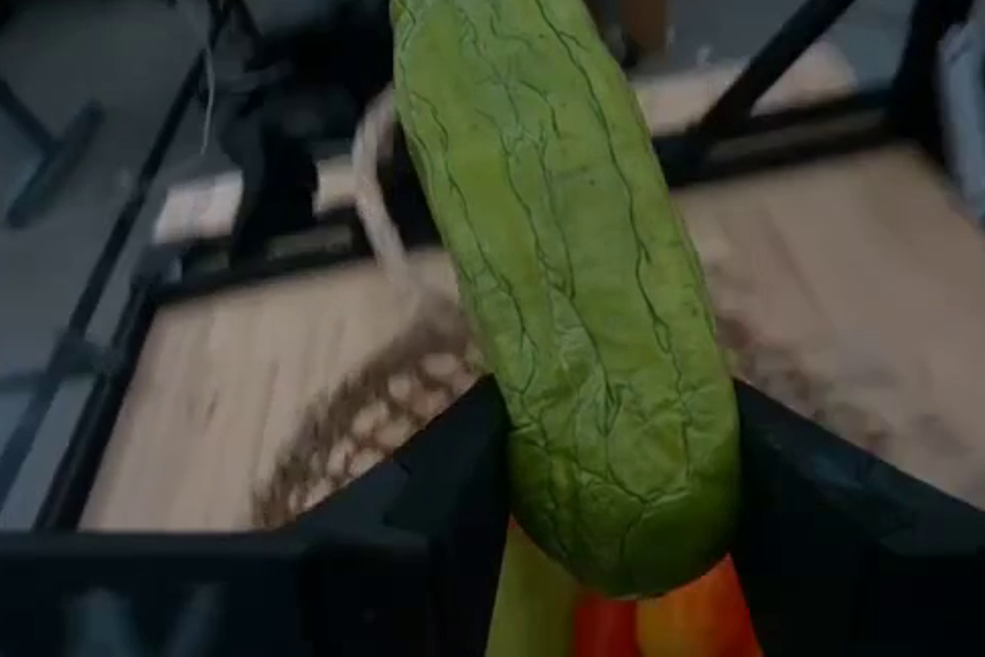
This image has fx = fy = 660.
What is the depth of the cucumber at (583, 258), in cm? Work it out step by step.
True size ≈ 3.4 cm
Edge pixels: (461, 295), (684, 229)
Size in pixels = √((684 - 461)² + (295 - 229)²) = 233 px
Distance from the camera = focal length × true size / size in pixels = 660 × 3.4 / 233 = 9.6 cm
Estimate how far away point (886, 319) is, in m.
0.480
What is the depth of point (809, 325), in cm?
48.5
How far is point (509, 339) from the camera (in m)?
0.091
